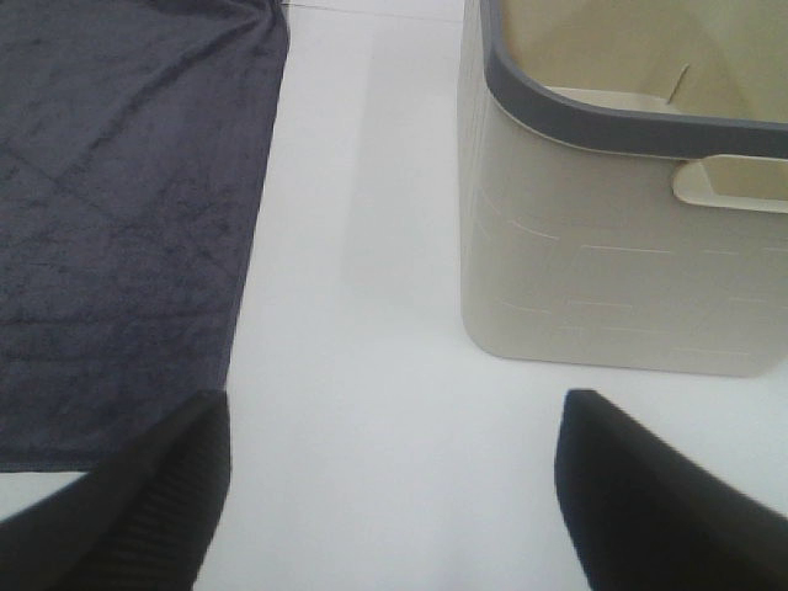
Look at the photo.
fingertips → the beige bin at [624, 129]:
177 mm.
